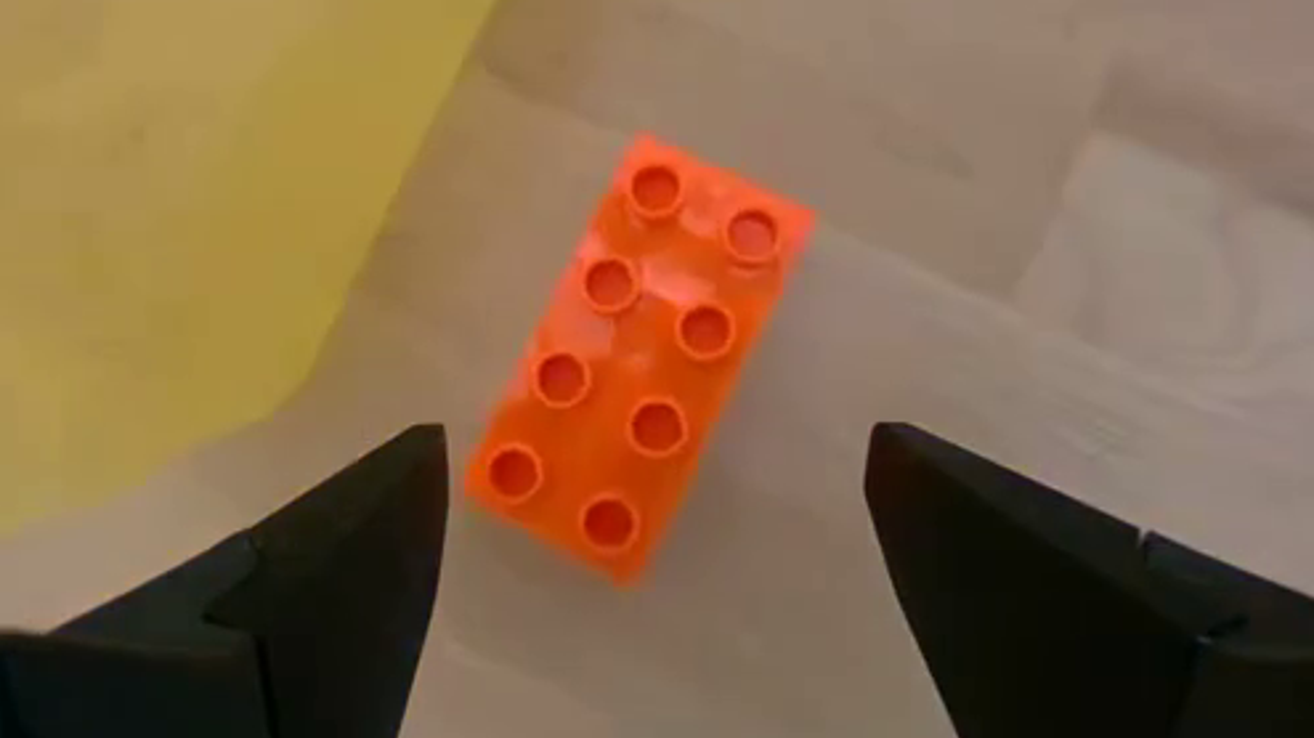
- What would you say the width of the orange studded block is in centimeters?
= 2.9
- Compute the real length of the orange studded block. Answer in centimeters.
= 6.0
- What distance separates the orange studded block from the camera in centimeters?
= 12.7
